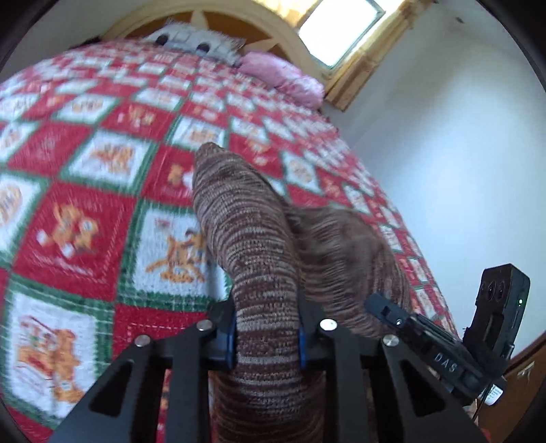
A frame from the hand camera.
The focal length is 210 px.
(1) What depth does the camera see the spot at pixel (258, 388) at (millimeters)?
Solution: 69mm
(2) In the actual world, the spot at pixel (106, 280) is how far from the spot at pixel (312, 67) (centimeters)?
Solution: 178.2cm
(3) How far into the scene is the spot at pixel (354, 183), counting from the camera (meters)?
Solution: 0.545m
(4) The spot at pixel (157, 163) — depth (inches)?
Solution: 7.8in
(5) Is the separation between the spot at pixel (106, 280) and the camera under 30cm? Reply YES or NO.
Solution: YES
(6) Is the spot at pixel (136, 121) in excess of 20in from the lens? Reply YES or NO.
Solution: NO
